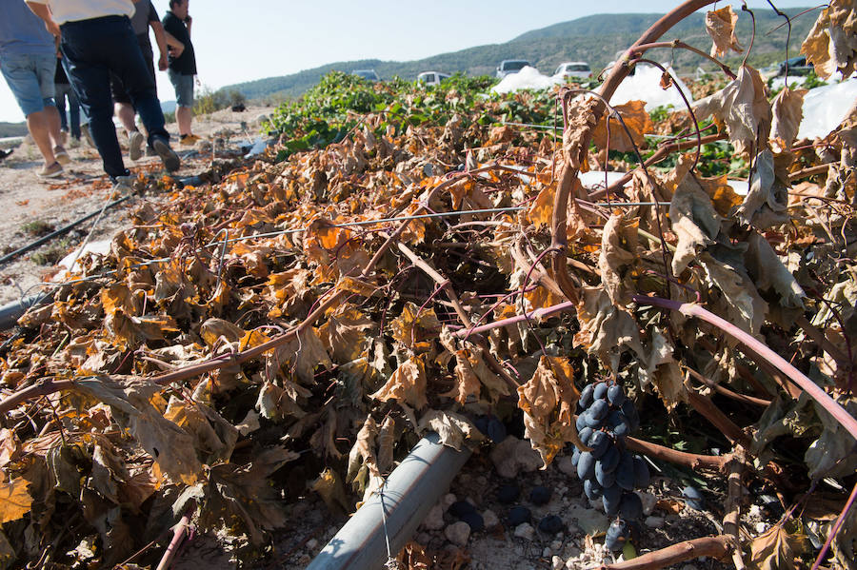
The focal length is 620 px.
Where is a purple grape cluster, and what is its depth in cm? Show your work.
Location: (609, 458)
Edge pixels: (600, 383), (621, 549)
Apparent size = √((621 - 600)² + (549 - 383)²) = 167 px
Physical size ≈ 20.8 cm
Distance from the camera = focal length × physical size / apparent size = 620 × 20.8 / 167 = 77.2 cm
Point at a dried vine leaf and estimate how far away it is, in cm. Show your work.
Location: (550, 407)
Edge pixels: (546, 467), (550, 356)
Apparent size = √((550 - 546)² + (467 - 356)²) = 111 px
Physical size ≈ 14.1 cm
Distance from the camera = focal length × physical size / apparent size = 620 × 14.1 / 111 = 78.8 cm
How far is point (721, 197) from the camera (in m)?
0.76
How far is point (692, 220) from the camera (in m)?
0.74
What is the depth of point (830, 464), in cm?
75.3
